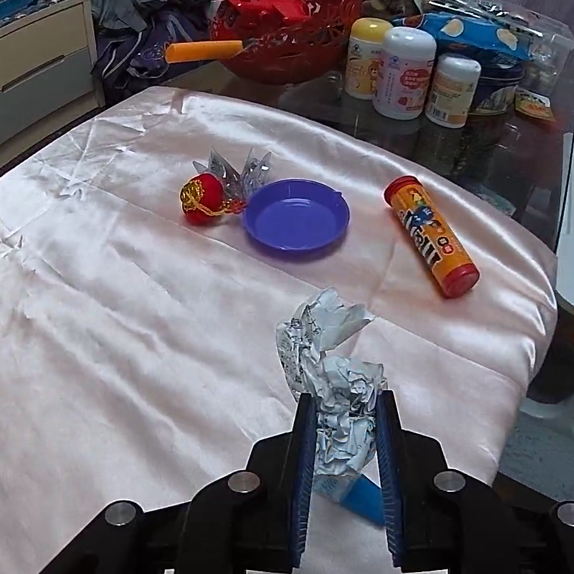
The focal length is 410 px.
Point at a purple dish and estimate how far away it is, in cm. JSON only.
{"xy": [296, 215], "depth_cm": 30.2}
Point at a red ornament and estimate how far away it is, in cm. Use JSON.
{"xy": [201, 199], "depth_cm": 27.3}
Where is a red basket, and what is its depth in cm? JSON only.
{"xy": [295, 28], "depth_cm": 36.7}
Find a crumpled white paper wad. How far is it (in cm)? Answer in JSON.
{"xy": [341, 413], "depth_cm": 11.7}
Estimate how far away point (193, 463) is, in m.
0.184
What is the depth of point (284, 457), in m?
0.089
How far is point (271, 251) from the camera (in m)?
0.277
